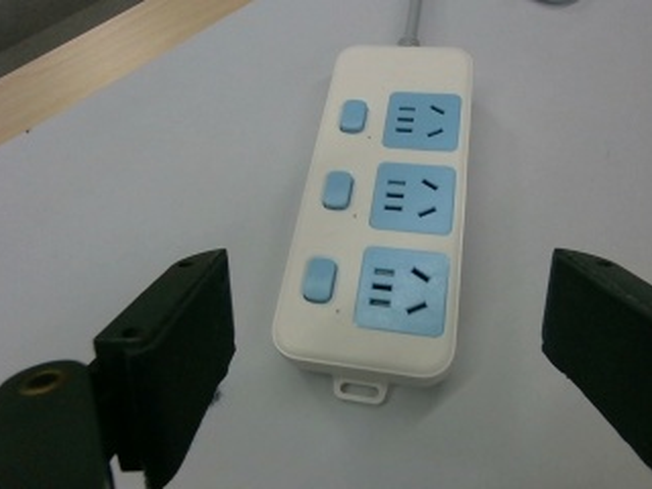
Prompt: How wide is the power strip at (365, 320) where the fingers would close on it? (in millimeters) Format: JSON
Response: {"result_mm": 70}

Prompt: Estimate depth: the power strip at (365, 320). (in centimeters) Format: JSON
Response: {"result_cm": 17.0}

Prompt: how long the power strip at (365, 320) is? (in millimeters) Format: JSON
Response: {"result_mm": 173}

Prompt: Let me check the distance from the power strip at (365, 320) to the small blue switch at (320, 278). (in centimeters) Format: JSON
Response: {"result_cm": 2.5}

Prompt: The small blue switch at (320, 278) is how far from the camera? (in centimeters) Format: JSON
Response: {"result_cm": 17.6}

